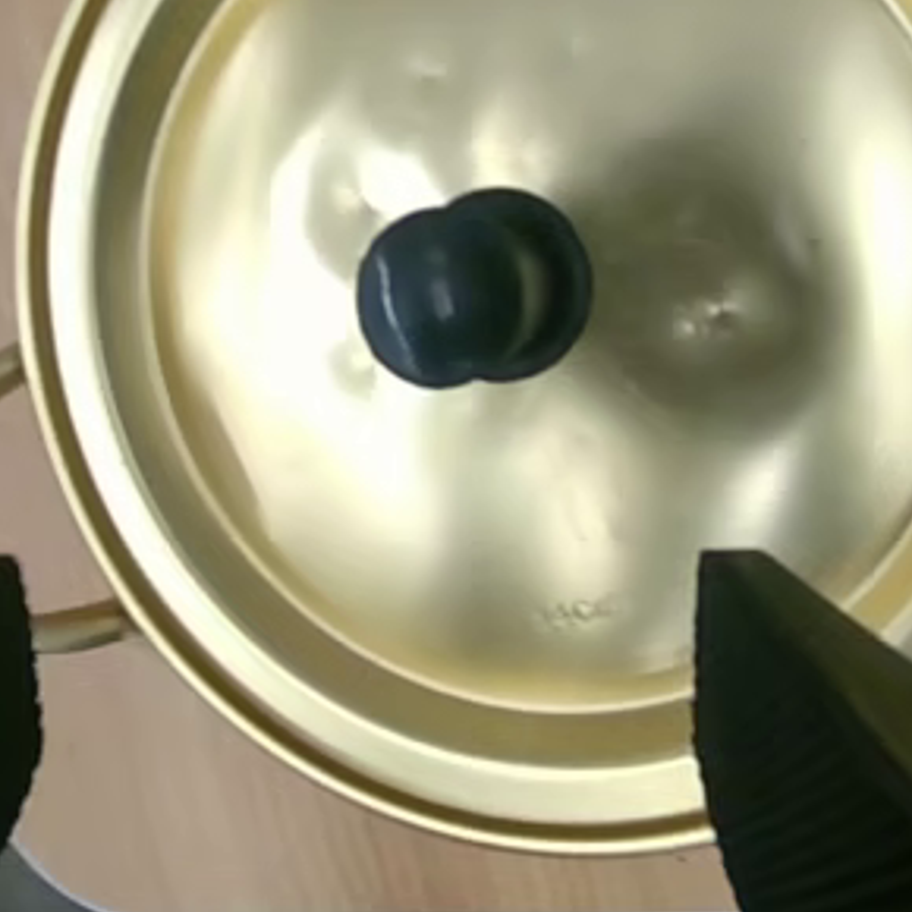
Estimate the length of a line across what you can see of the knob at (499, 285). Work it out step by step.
Real size ≈ 3.3 cm
Endpoints: (358, 300), (593, 276)
Size in the image = √((593 − 358)² + (300 − 276)²) = 236 px
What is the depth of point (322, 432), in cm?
19.3
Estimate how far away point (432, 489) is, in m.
0.188
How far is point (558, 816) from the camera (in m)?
0.177
